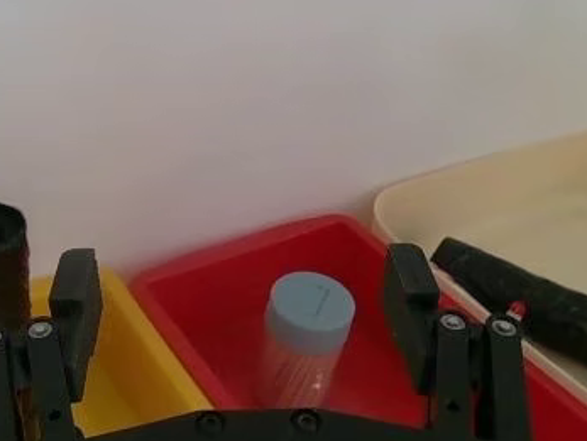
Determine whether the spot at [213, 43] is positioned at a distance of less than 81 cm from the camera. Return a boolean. true
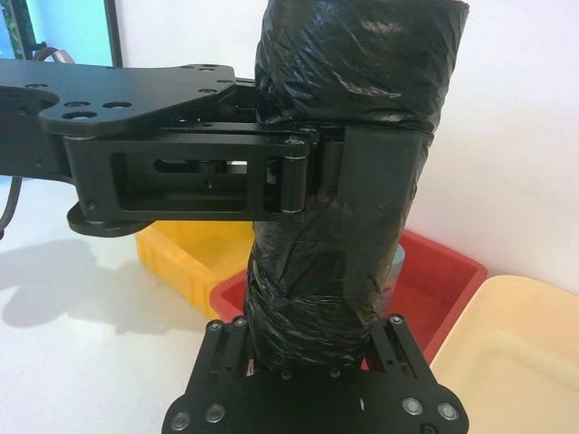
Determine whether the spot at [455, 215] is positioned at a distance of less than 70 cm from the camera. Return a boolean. true
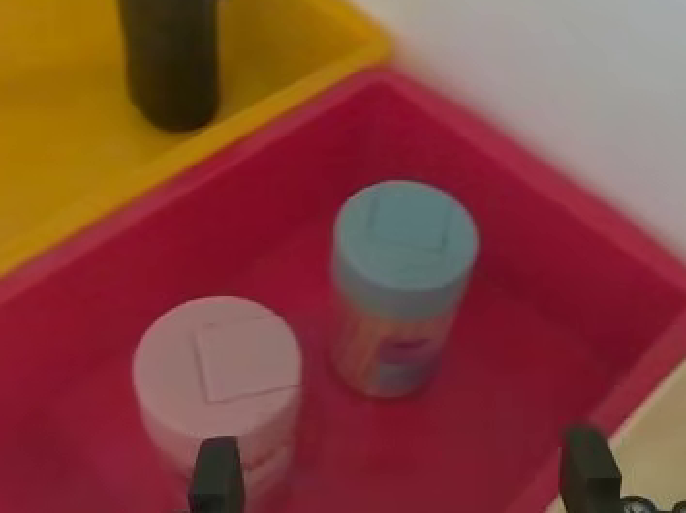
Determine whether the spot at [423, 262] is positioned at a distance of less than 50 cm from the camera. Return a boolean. true
